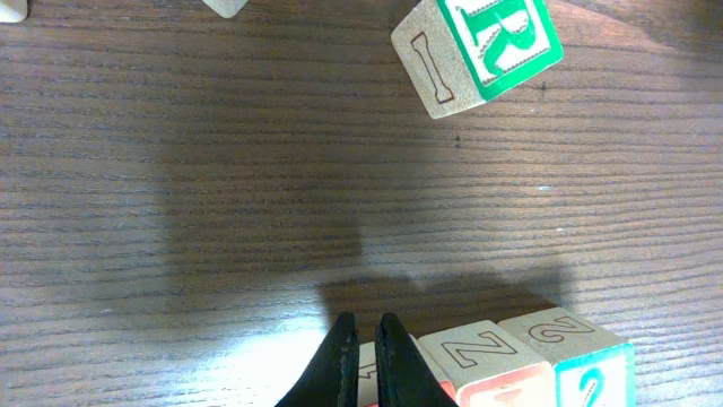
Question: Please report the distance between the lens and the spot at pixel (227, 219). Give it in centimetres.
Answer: 11 cm.

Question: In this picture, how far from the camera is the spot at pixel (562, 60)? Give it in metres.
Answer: 0.13 m.

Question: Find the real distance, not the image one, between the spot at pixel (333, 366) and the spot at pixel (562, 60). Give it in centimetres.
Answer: 13 cm.

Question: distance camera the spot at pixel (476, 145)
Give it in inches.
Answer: 5 in.

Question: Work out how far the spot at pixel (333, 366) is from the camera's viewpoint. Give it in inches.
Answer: 3 in.

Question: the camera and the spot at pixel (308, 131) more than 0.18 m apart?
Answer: No.

